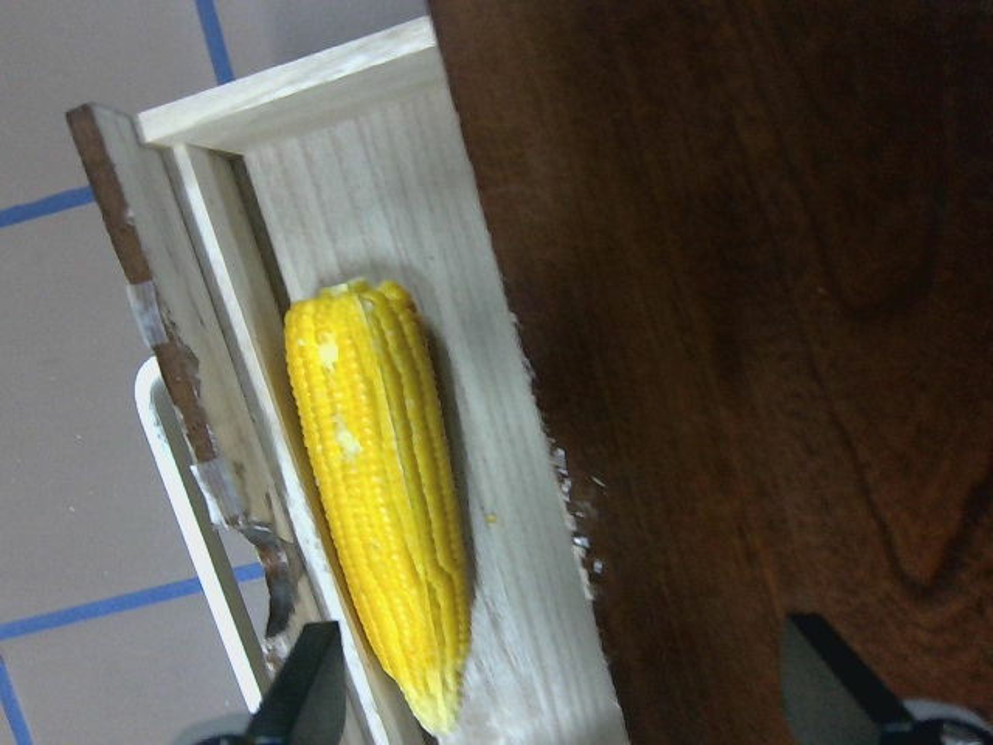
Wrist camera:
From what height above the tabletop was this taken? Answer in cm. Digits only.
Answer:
20.7
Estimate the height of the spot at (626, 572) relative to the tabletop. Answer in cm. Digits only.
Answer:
0.0
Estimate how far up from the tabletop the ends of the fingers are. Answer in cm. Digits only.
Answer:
5.6
